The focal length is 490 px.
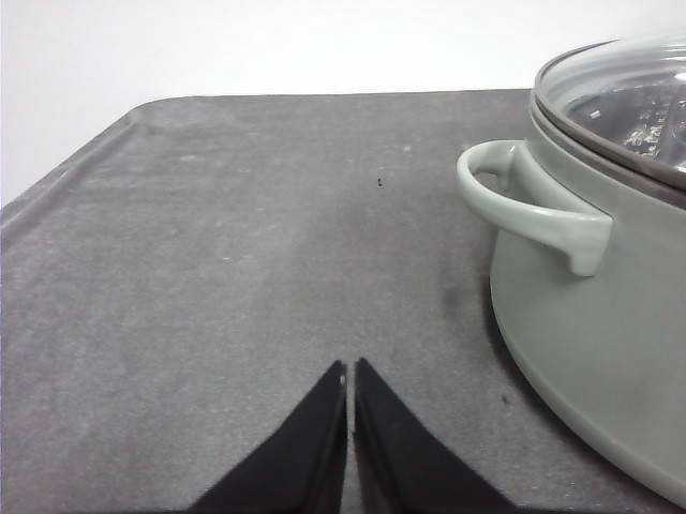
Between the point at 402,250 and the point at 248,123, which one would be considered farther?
the point at 248,123

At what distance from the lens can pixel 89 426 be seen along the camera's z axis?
256 mm

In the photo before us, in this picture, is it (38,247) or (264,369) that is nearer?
(264,369)

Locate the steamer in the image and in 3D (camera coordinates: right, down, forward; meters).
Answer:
[600, 322], at (0.092, 0.025, 0.185)

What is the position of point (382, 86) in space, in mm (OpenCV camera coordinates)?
(37, -249, 712)

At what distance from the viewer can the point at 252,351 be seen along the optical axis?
0.295m

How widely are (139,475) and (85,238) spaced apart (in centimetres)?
24.9

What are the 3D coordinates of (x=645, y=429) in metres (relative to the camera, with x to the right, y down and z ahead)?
(0.106, 0.064, 0.180)

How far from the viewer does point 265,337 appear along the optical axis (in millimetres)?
305

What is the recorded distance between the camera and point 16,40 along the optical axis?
0.684 meters

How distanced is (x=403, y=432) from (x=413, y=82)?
68.5 centimetres

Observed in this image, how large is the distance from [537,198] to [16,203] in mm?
474

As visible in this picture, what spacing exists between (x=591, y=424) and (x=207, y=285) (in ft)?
0.846

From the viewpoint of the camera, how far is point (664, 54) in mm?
285

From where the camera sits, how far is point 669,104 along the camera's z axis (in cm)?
29.5

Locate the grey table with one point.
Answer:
(215, 269)

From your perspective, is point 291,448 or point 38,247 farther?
point 38,247

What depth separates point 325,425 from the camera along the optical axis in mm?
93

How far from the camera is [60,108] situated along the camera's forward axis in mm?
736
